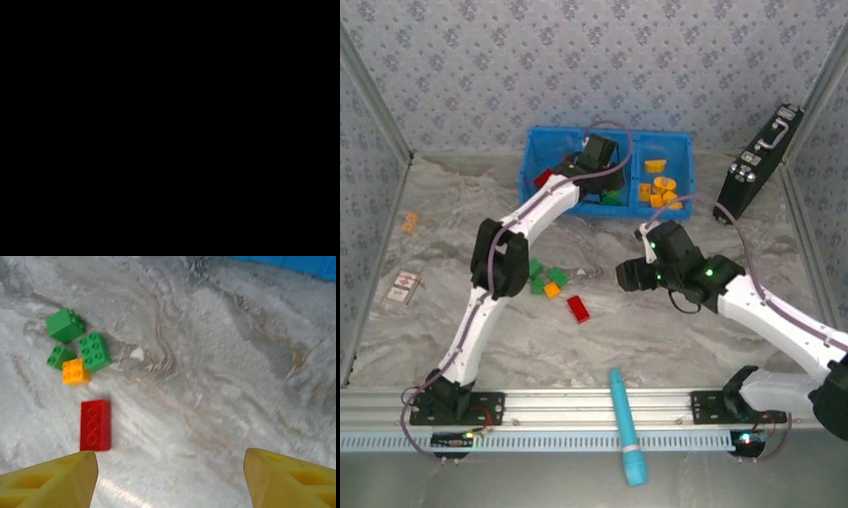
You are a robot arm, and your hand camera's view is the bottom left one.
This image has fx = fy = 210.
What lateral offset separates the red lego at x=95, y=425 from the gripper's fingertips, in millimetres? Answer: Looks like 92 mm left.
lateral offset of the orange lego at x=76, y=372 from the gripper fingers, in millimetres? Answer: About 125 mm left.
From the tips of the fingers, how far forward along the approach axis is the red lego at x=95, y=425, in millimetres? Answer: The red lego at x=95, y=425 is 139 mm ahead.
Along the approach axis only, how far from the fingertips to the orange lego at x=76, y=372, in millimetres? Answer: 187 mm ahead.
